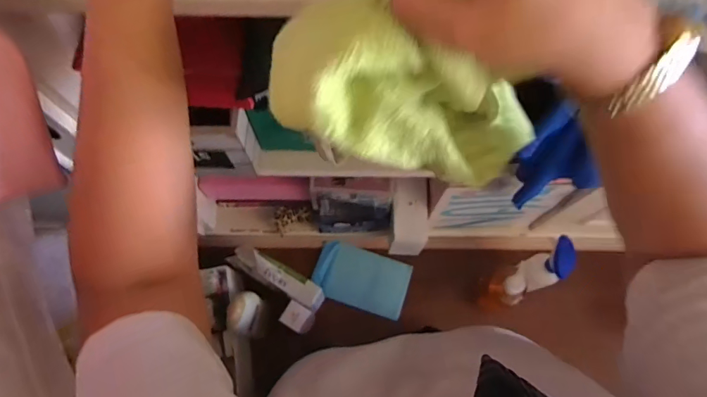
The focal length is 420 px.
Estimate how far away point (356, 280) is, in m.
1.021
